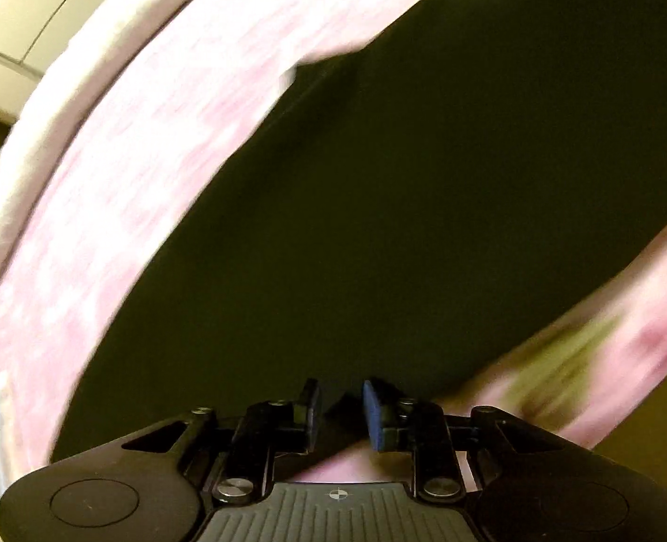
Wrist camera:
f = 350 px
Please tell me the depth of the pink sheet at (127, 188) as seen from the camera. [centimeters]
29.2 cm
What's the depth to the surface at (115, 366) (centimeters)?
24.6 cm
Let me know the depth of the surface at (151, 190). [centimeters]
27.1 cm
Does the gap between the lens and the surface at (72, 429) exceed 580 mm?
No
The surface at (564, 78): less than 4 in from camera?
No
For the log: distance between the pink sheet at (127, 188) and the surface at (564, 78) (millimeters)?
360 mm
